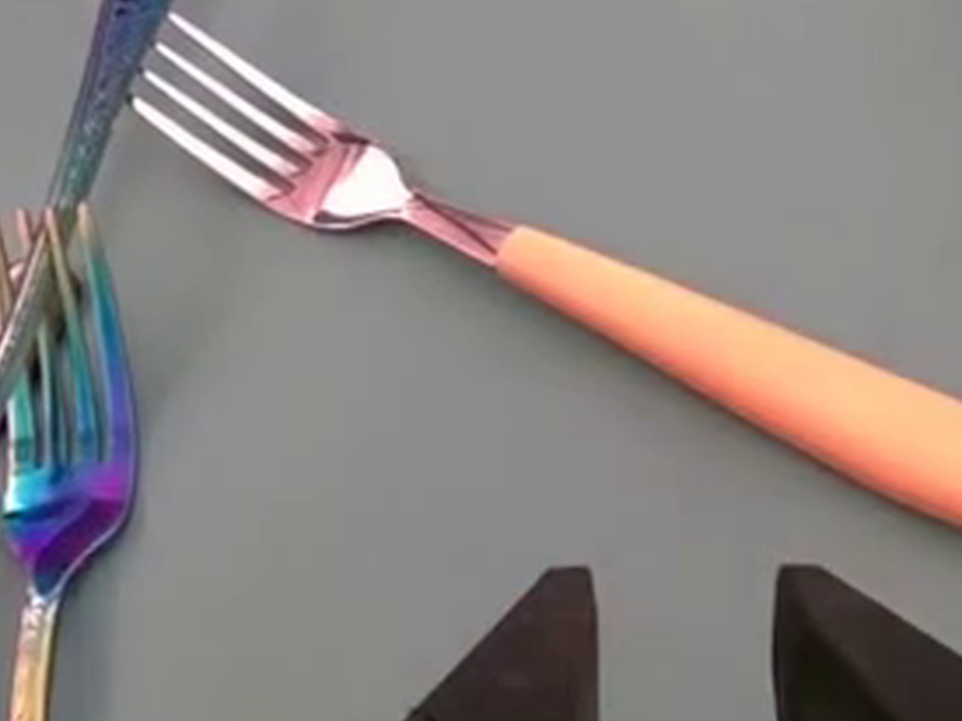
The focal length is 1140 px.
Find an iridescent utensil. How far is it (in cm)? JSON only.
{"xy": [71, 449], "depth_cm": 21.1}
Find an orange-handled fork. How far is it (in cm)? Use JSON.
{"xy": [928, 449], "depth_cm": 18.8}
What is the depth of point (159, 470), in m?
0.214
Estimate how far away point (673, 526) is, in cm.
20.0
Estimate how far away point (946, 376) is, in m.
0.207
